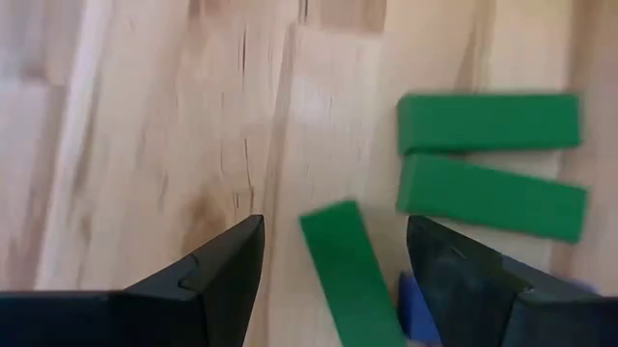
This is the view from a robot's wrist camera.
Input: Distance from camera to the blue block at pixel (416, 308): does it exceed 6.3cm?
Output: yes
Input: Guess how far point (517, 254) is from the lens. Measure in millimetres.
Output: Somewhere near 140mm.
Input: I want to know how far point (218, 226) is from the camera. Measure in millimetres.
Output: Point (218, 226) sits about 133mm away.
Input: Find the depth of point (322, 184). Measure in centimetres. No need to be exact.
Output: Maybe 14cm.
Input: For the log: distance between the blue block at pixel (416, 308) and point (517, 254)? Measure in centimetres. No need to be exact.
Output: Roughly 6cm.
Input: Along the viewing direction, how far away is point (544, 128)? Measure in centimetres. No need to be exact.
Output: Depth: 13cm.
